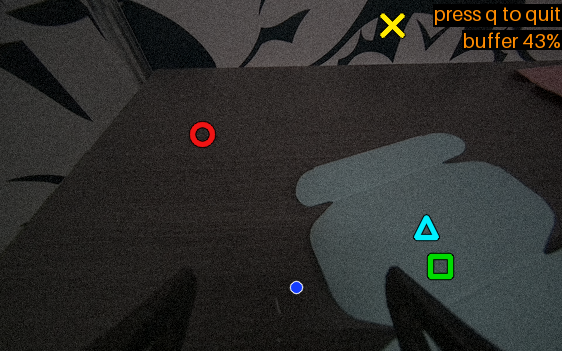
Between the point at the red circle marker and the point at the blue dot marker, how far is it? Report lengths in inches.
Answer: It's about 8.3 inches.
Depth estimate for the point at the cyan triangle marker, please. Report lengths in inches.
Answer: Its depth is about 7.1 inches.
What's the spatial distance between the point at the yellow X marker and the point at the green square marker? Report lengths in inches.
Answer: The distance is about 16.0 inches.
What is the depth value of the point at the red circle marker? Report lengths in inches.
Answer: Looks like 10.5 inches.
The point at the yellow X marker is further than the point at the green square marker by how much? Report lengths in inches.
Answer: That's about 8.7 inches.
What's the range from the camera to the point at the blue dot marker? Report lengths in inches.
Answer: Looks like 6.0 inches.
